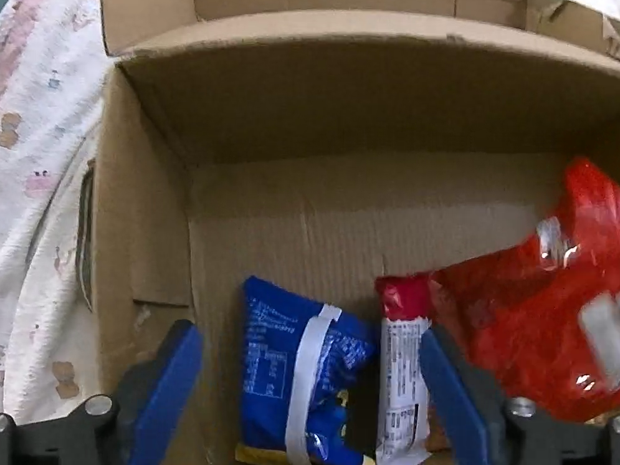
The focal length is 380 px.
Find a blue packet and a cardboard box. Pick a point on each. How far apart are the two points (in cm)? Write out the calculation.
Blue packet: at (308, 349), depth ~ 15.4 cm
Cardboard box: at (318, 127), depth ~ 18.2 cm
Difference across the image ~ 10.0 cm
Depth difference = 18.2 - 15.4 = 2.8 cm
Total distance = sqrt(difference across the image**2 + depth difference**2) = sqrt(10.0**2 + 2.8**2) = 10.4 cm
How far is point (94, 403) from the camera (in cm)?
7.1
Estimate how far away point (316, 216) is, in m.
0.208
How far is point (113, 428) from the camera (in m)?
0.067
